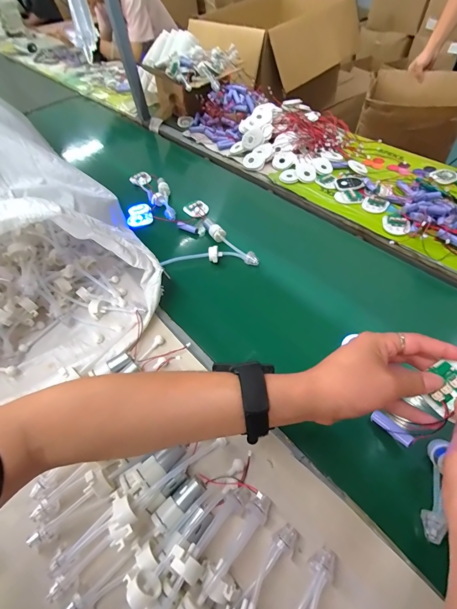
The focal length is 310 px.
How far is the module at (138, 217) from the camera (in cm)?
70.4
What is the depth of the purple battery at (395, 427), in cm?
36.2
